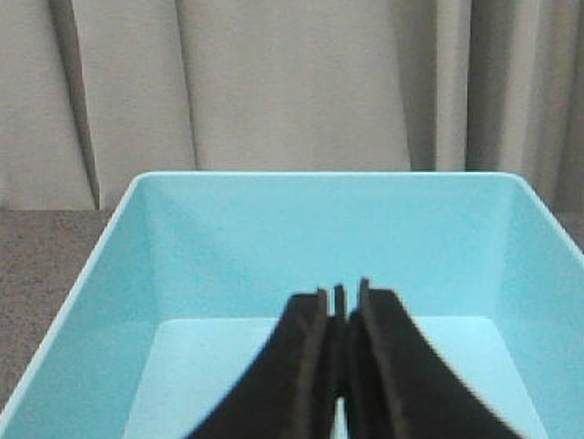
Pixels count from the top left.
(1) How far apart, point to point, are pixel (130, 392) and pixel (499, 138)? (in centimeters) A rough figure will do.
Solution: 41 centimeters.
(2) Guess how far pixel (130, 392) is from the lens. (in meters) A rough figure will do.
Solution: 0.43 meters.
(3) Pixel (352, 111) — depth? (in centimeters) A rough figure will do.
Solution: 65 centimeters.
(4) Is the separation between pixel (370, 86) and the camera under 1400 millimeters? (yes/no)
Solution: Yes.
